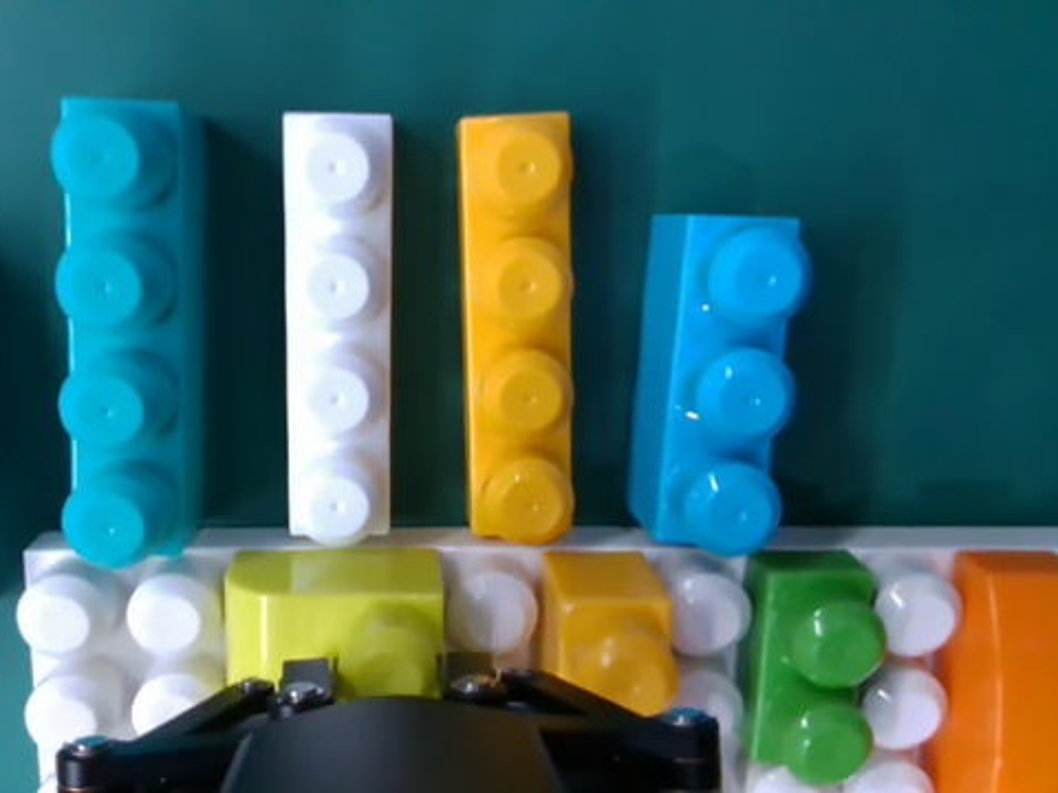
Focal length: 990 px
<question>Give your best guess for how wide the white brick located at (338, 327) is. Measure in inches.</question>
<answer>Close to 1.2 in.</answer>
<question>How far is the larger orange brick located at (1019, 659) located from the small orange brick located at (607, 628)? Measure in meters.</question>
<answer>I'd say 0.124 m.</answer>
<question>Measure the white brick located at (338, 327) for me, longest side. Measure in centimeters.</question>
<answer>12.2 cm end to end.</answer>
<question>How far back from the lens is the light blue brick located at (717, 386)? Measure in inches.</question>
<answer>10.5 in or so.</answer>
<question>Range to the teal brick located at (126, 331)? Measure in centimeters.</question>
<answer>26.5 cm, roughly.</answer>
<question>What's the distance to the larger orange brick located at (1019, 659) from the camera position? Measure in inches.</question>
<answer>I'd estimate 11.3 in.</answer>
